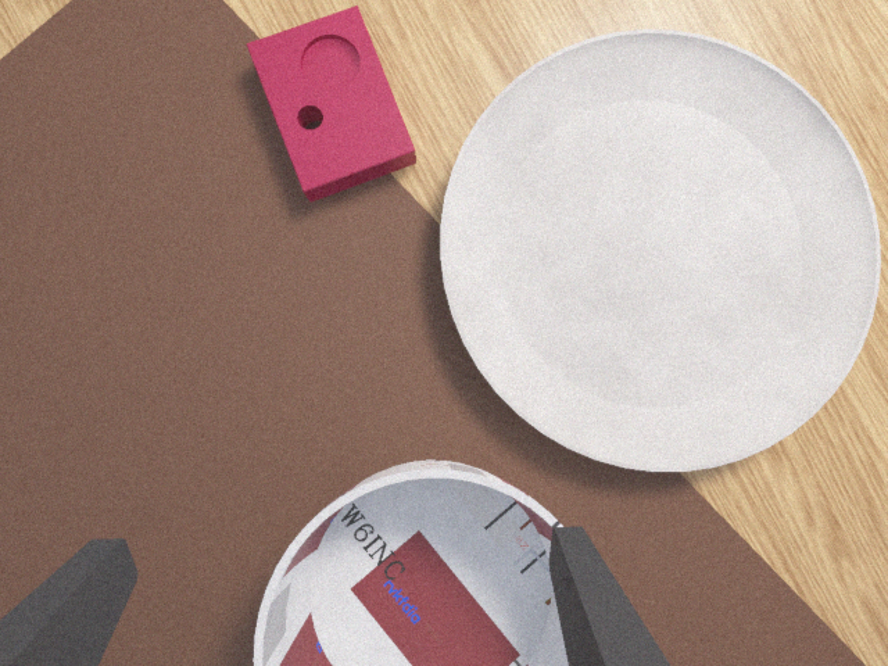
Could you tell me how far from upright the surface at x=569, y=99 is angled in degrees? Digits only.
68

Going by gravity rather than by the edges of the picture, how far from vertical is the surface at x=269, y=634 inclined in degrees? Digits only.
5

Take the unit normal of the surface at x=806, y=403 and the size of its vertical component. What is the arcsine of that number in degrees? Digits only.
53

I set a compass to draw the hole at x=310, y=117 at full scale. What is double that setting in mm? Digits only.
12

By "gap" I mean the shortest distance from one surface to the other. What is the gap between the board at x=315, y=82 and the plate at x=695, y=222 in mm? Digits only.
19

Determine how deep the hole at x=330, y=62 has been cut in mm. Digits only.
3

